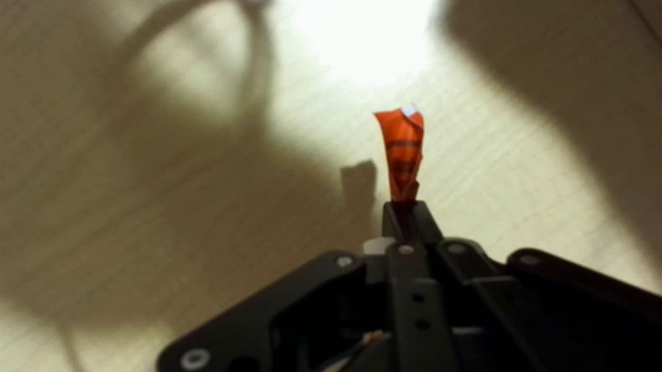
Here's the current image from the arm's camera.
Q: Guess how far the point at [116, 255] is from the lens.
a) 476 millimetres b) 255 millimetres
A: b
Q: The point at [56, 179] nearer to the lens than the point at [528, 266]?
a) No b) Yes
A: a
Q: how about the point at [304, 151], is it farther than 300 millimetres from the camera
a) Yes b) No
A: b
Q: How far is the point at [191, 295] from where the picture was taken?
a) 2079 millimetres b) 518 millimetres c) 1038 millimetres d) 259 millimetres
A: d
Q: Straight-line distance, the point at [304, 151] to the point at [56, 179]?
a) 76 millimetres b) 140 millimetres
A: b
